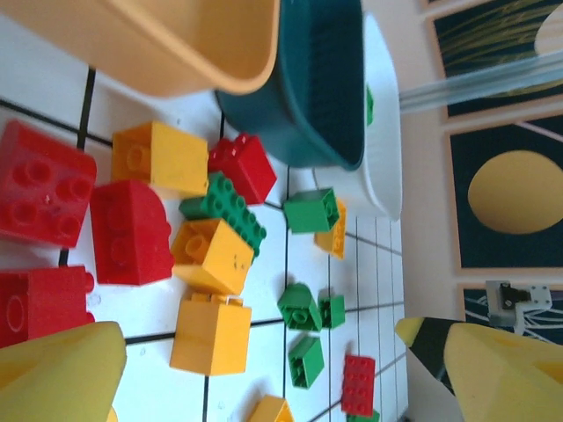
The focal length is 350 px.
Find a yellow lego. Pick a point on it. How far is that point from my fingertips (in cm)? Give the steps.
Where the fingertips would meet: at (285, 339), depth ≈ 9.4 cm
Yellow lego: at (157, 154), depth ≈ 16.7 cm
Forward = object depth - fingertip depth = 16.7 - 9.4 = 7.3 cm
Right of the fingertips ≈ -6.1 cm
Down from the fingertips ≈ -6.2 cm
Straight-line distance = √(forward² + right² + down²) = √(7.3² + (-6.1)² + (-6.2)²) = 11.4 cm
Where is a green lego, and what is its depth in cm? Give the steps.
Pixel: (297, 308)
Edges: (288, 285), (307, 329)
Size in the image = √((307 - 288)² + (329 - 285)²) = 48 px
Real size ≈ 4.2 cm
Distance = focal length × real size / size in the image = 350 × 4.2 / 48 = 30.6 cm
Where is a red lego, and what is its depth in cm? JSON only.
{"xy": [47, 178], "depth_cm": 13.3}
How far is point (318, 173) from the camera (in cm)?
38.4
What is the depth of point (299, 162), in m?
0.305
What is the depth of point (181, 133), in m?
0.182
